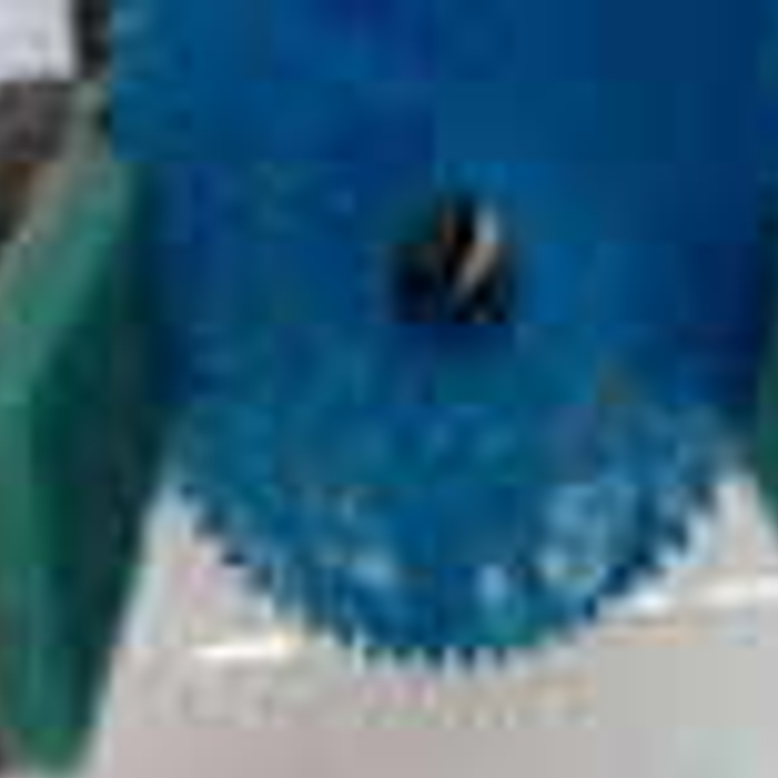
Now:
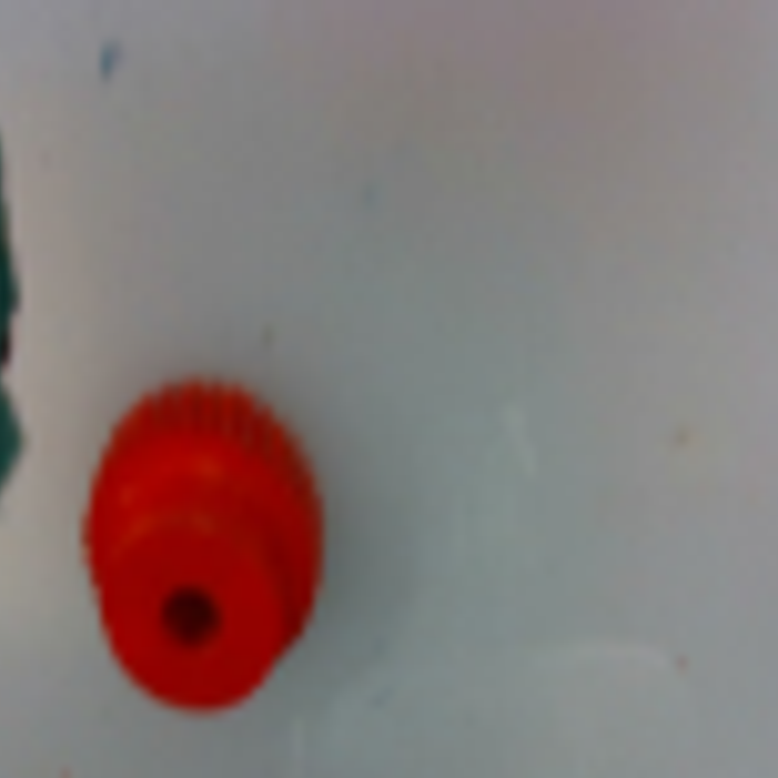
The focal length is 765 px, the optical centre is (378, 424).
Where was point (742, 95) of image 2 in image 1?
out of view
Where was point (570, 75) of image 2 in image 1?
out of view
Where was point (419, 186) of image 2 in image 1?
out of view
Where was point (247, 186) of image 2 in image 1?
out of view
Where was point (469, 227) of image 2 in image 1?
out of view
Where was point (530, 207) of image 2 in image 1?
out of view
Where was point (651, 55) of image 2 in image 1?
out of view
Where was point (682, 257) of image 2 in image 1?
out of view
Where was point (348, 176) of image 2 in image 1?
out of view
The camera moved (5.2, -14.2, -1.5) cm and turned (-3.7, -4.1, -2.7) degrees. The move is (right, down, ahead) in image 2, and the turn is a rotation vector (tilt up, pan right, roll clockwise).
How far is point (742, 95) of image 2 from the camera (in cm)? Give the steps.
In image 1: out of view, so can't triangulate
Estimated depth ≈ 26.8 cm
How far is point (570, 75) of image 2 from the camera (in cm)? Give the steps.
In image 1: out of view, so can't triangulate
Estimated depth ≈ 26.6 cm
